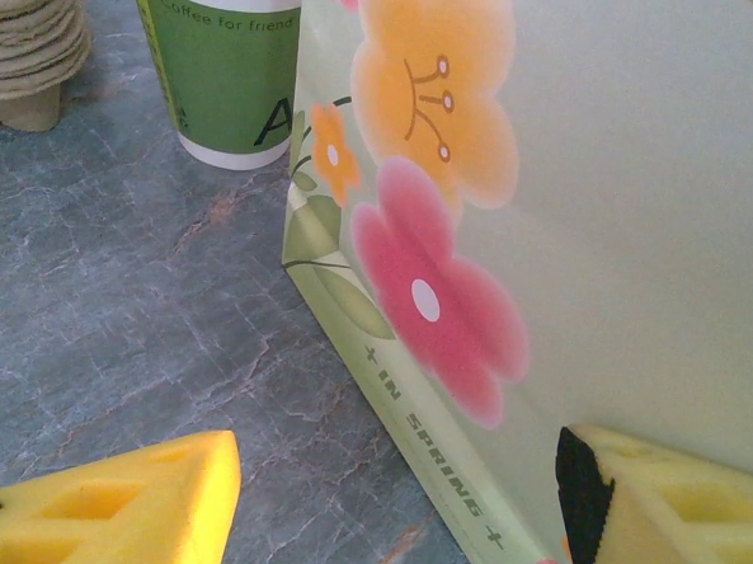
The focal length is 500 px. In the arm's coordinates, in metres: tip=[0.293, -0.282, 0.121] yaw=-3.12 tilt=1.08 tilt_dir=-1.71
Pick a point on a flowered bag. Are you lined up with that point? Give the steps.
Flowered bag: pixel (542, 233)
Spot straight below the gripper: (314, 531)
Offset right in the image ≈ 0.019 m
Offset up in the image ≈ 0.032 m
Image right, in the arm's axes = (cos(yaw), sin(yaw)) = (cos(-3.12), sin(-3.12)) = (-1.000, -0.022)
Image up, in the arm's axes = (-sin(yaw), cos(yaw)) = (0.022, -1.000)
Move = offset right × image right + offset up × image up = 0.019 × (-1.000, -0.022) + 0.032 × (0.022, -1.000) = (-0.018, -0.032) m
Goal = tip + move = (0.293, -0.282) + (-0.018, -0.032) = (0.275, -0.314) m
Distance to move = √((-0.018)² + (-0.032)²) = 0.037 m
Lined up (within 0.02 m)? 0.037 ≥ 0.02, so no
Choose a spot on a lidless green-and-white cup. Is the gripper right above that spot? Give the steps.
Lidless green-and-white cup: pixel (221, 20)
Spot straight below the gripper: (314, 531)
Offset right in the image ≈ -0.060 m
Offset up in the image ≈ 0.152 m
Image right, in the arm's axes = (cos(yaw), sin(yaw)) = (cos(-3.12), sin(-3.12)) = (-1.000, -0.022)
Image up, in the arm's axes = (-sin(yaw), cos(yaw)) = (0.022, -1.000)
Move = offset right × image right + offset up × image up = -0.060 × (-1.000, -0.022) + 0.152 × (0.022, -1.000) = (0.063, -0.151) m
Goal = tip + move = (0.293, -0.282) + (0.063, -0.151) = (0.356, -0.433) m
Distance to move = √(0.063² + (-0.151)²) = 0.164 m
Lined up (within 0.02 m)? 0.164 ≥ 0.02, so no
